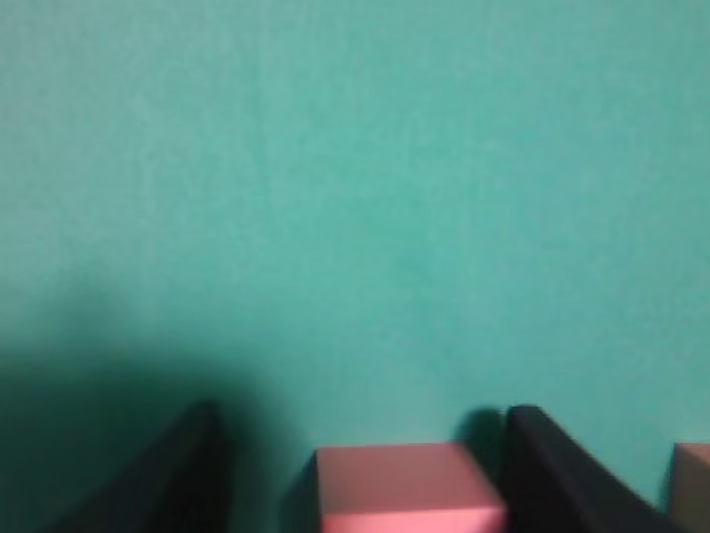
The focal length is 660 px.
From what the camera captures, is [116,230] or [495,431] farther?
[116,230]

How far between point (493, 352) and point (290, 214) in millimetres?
51

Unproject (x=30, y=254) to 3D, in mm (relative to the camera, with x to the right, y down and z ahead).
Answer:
(-62, -2, 129)

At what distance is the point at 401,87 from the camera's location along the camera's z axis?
0.130m

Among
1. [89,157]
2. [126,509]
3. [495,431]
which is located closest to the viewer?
[126,509]

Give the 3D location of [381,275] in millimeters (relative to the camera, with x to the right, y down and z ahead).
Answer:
(6, 2, 135)

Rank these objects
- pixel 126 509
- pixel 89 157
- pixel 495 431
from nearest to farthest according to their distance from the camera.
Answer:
pixel 126 509 < pixel 495 431 < pixel 89 157

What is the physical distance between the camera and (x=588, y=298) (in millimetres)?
138

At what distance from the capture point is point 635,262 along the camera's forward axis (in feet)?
0.448

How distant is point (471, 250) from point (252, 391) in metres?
0.053

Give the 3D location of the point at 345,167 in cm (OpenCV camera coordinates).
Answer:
(-0.2, -2.0, 13.1)

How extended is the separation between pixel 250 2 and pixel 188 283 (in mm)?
56

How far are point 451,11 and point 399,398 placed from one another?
3.09 inches

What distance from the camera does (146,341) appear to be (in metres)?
0.131

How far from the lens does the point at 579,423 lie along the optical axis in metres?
0.141

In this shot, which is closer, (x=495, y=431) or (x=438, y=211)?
(x=495, y=431)

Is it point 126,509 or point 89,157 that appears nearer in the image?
point 126,509

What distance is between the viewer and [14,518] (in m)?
0.132

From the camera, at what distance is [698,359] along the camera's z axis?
14.0 centimetres

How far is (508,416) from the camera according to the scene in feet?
0.368

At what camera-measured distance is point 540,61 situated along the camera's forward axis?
13.2cm

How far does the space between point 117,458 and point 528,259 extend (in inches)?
3.61

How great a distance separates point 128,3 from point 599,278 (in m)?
0.108
